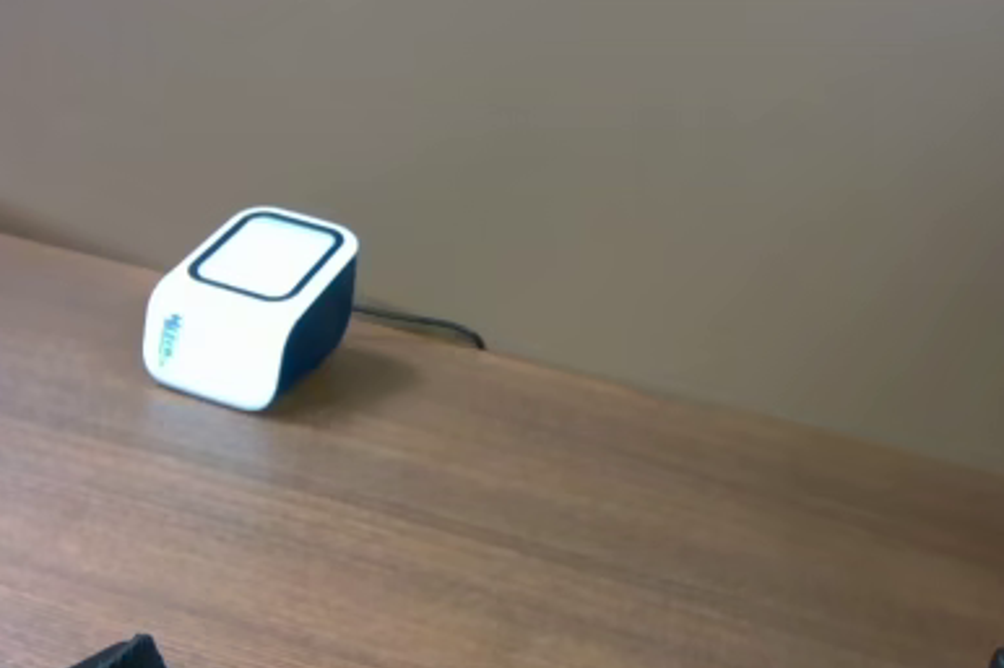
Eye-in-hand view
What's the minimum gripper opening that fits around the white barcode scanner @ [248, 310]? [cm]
10.9 cm

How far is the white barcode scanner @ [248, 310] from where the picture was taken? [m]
0.481 m

